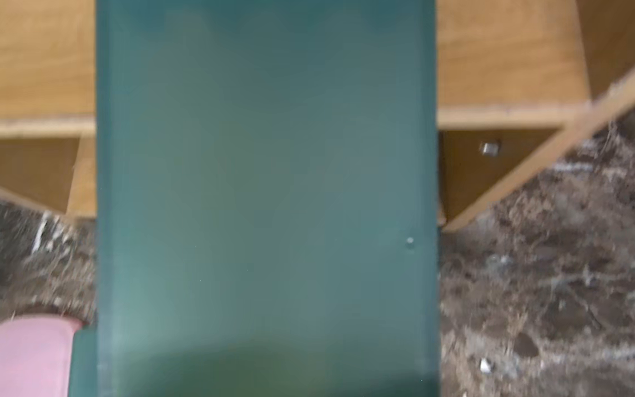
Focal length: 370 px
From the lens, the surface at column 409, row 241 is about 7.2 centimetres away.
The surface at column 343, row 123 appears at a camera distance of 7.3 centimetres.
The surface at column 178, row 6 has a depth from the camera of 7.1 centimetres.
By my estimate, the surface at column 324, row 230 is 7.1 centimetres from the camera.
